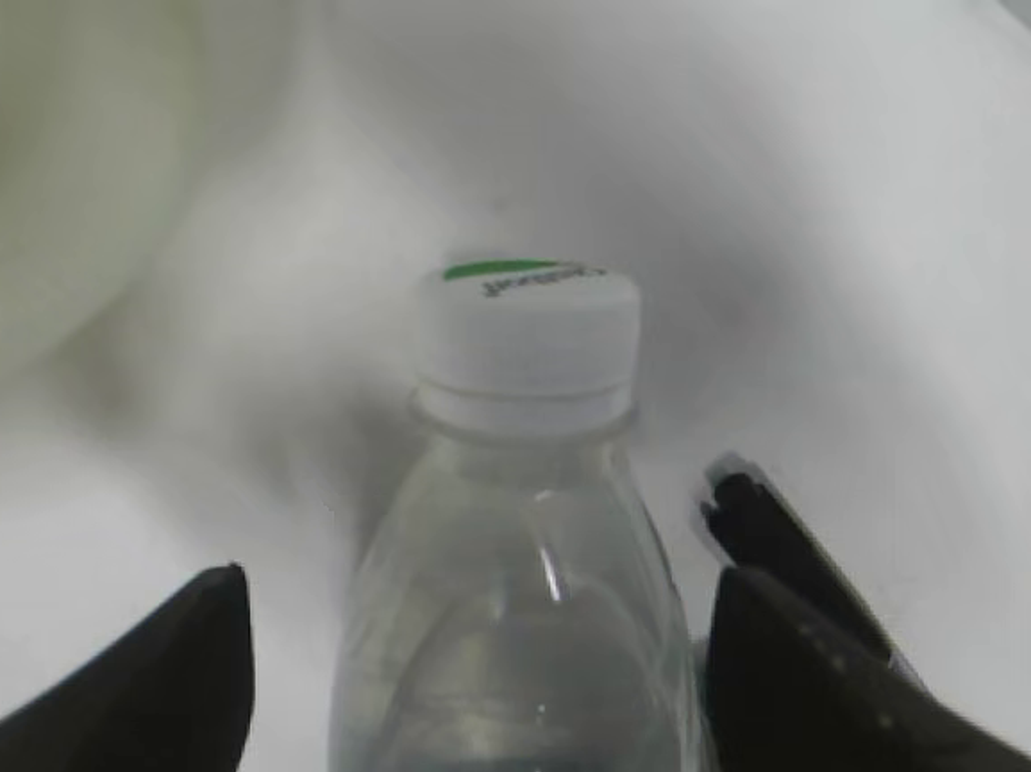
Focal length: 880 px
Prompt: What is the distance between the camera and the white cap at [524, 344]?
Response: 15.2 cm

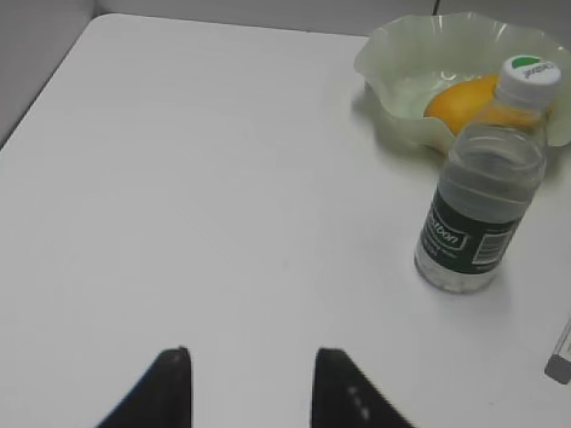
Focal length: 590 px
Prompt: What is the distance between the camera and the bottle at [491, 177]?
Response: 36.5 cm

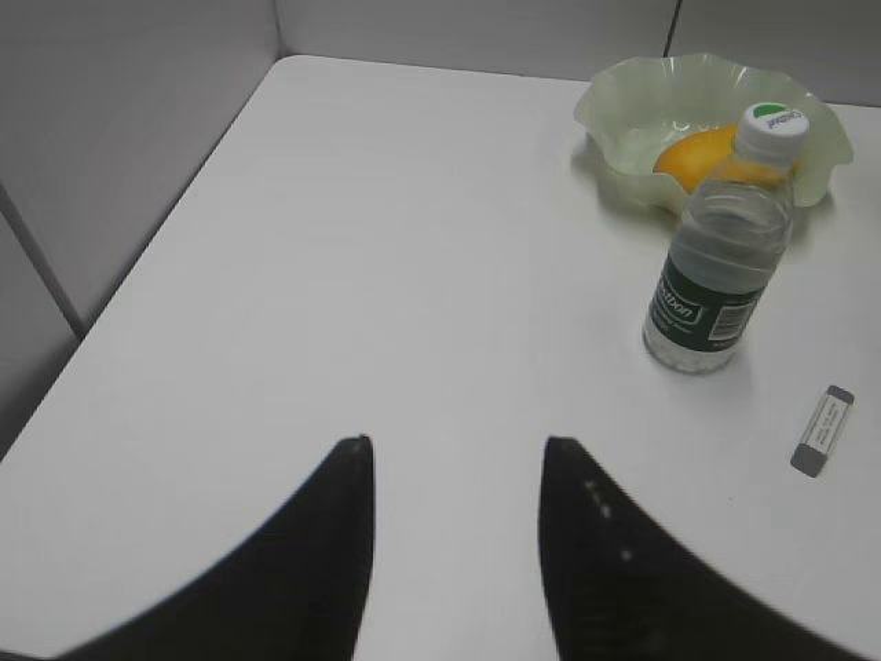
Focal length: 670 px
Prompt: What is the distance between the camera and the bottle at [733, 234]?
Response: 36.3 cm

